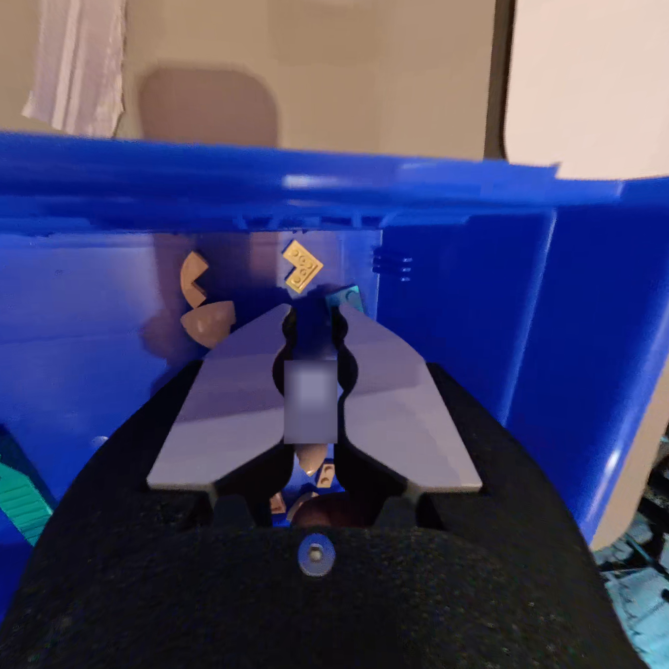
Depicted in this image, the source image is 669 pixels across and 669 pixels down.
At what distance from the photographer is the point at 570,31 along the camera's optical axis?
0.139m

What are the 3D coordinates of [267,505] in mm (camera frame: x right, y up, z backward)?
(-38, -93, -175)

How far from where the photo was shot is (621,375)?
0.071 meters

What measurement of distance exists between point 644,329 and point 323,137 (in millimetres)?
117

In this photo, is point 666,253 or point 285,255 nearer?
point 666,253

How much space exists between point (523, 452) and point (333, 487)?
0.452ft

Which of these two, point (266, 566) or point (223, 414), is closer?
point (266, 566)

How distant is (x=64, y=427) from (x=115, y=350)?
0.140 ft

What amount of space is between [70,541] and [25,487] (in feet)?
0.402

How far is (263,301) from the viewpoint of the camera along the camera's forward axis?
140mm

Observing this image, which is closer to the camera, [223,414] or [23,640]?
[23,640]

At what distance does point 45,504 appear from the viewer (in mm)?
136

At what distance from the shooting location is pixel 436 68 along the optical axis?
0.131m

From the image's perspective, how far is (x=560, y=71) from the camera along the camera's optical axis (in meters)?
0.144

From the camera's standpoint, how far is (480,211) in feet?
0.260

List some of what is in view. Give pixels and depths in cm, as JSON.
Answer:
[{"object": "blue plastic bin", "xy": [472, 321], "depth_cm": 10.5}, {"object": "tan L-shaped plate", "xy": [302, 267], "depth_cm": 13.6}]

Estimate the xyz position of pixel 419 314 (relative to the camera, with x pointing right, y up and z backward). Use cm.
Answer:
(3.2, 0.8, -12.8)

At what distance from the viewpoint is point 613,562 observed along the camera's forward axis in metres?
2.074
